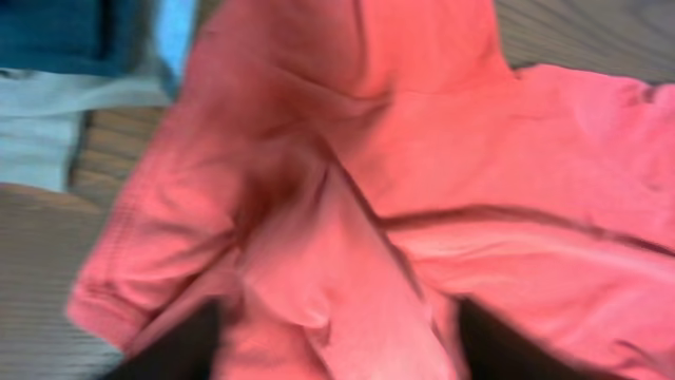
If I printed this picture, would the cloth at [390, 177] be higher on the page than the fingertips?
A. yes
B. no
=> A
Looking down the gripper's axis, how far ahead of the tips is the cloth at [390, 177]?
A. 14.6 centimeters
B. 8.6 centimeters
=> A
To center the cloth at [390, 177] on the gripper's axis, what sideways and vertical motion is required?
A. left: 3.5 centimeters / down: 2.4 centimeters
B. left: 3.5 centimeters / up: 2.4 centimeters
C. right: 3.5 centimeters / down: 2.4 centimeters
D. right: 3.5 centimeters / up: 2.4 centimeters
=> C
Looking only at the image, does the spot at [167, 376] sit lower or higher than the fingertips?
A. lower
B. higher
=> A
